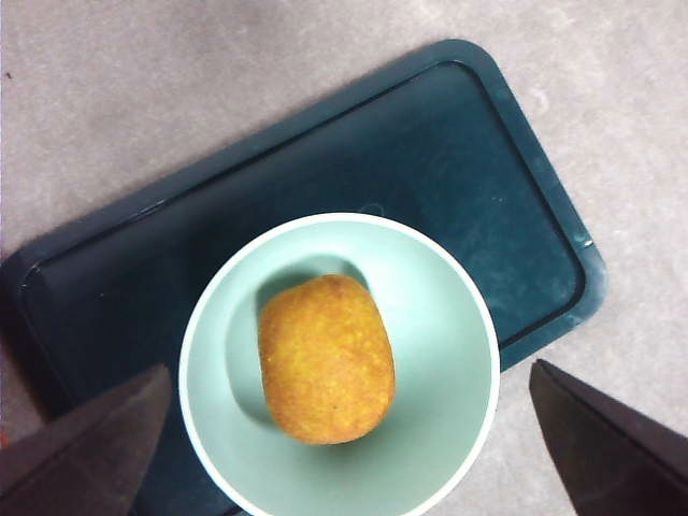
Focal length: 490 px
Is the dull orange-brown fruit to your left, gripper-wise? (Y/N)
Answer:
Y.
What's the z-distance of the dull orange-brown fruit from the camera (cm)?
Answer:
I'd estimate 20 centimeters.
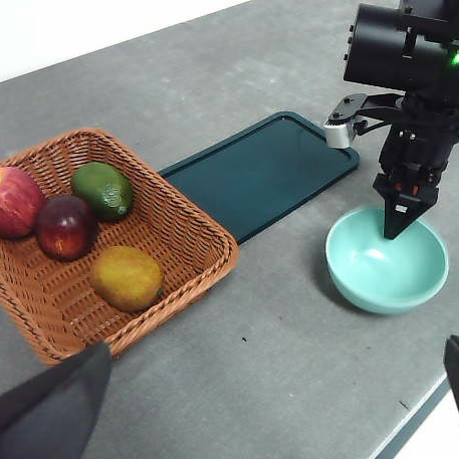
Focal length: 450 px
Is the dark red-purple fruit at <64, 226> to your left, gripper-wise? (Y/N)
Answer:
Y.
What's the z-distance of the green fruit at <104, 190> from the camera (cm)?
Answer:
I'd estimate 50 centimeters.
